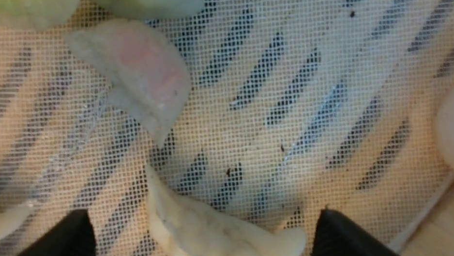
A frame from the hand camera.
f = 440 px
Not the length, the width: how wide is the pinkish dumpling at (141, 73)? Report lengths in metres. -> About 0.025 m
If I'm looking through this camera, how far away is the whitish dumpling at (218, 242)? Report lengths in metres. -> About 0.138 m
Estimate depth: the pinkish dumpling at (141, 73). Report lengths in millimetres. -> About 131 mm
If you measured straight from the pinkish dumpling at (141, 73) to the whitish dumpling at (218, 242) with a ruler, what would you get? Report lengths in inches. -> About 2.3 in
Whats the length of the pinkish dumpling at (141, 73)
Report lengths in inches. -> About 1.4 in
